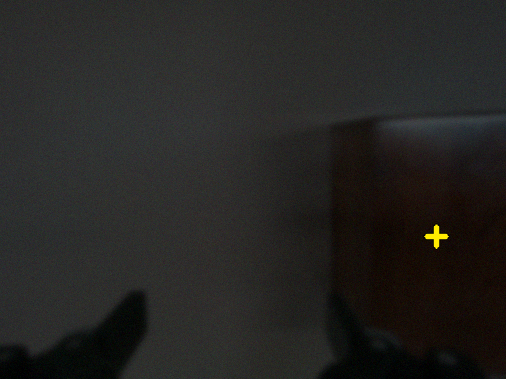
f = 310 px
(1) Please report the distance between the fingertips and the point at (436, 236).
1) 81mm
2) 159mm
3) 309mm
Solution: 3) 309mm
